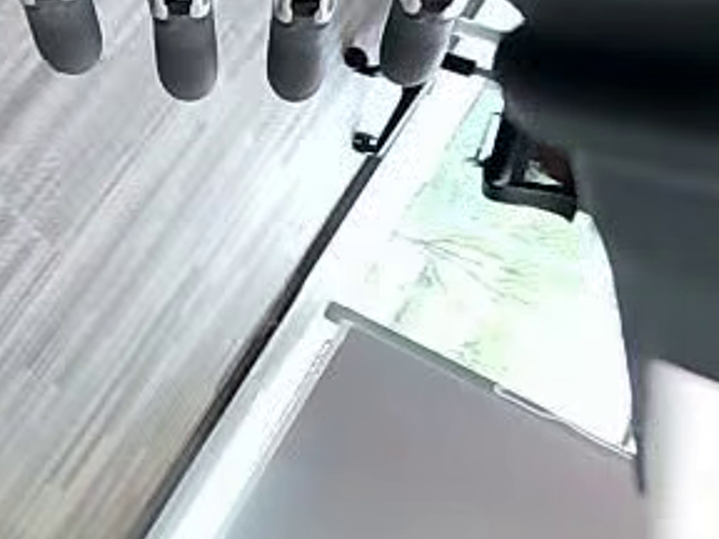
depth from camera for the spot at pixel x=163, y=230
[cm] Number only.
122.8
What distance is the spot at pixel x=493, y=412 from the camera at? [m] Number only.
1.742
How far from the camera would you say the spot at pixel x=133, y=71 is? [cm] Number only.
100.9
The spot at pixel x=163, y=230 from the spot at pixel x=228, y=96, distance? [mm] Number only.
247
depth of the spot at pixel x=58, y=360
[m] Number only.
1.124
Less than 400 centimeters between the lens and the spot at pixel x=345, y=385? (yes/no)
yes
